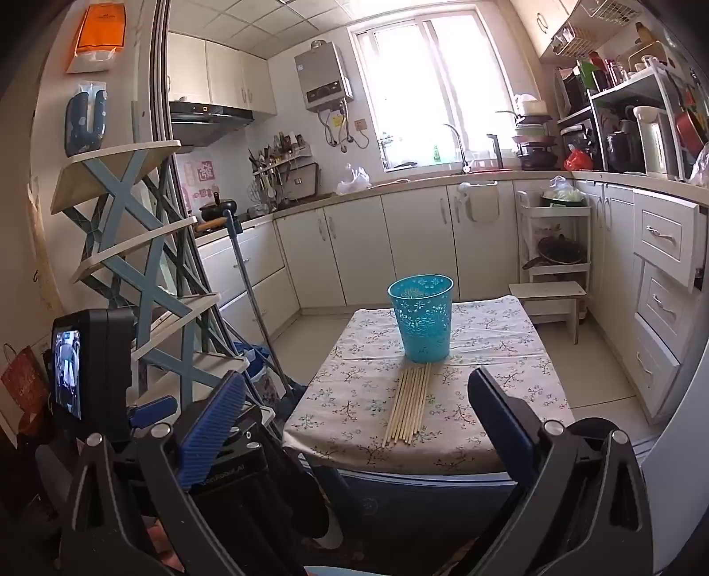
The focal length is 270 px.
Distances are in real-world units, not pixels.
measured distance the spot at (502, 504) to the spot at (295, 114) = 267.4 cm
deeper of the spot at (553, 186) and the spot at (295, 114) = The spot at (295, 114)
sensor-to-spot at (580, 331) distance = 104.7 cm
